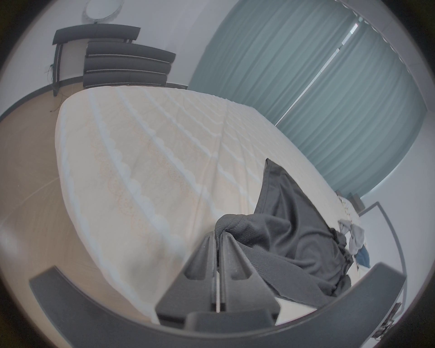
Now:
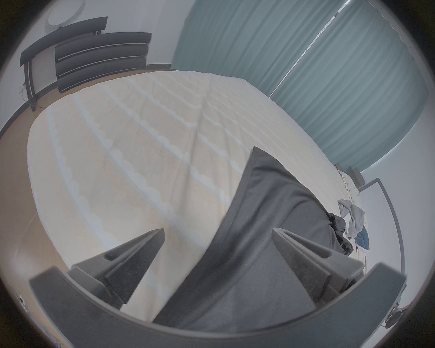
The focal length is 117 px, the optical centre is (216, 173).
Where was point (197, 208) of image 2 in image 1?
[223, 194]
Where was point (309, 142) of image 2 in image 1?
[311, 167]
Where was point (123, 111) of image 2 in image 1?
[162, 112]
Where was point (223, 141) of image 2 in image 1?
[240, 151]
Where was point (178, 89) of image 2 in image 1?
[203, 107]
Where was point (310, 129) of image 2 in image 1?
[312, 157]
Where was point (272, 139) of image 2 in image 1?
[278, 158]
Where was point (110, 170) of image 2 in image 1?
[153, 150]
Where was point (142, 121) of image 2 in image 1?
[178, 123]
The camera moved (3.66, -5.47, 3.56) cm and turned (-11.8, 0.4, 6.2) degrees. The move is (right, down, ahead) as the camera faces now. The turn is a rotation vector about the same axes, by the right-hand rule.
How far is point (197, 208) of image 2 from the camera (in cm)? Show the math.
Match in image 1: (223, 194)
Lens distortion: small
With the camera's turn undone = (223, 194) rotated by (11.8, -0.4, -6.2) degrees = (223, 169)
Shift in y = 169 - 208 = -39 px
Pixels from centre = 169 - 173 = -4 px
Depth = (focal length * move down - pixels from centre * move ahead) / shift = (117 * (-5.47) - (-4) * 3.56) / (-39) = (-639.99 - (-14.24)) / (-39) = -625.75 / (-39) = 16.0 cm
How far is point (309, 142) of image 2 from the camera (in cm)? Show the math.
Match in image 1: (311, 167)
Lens distortion: too large to triangulate
Depth ~ 79.2 cm
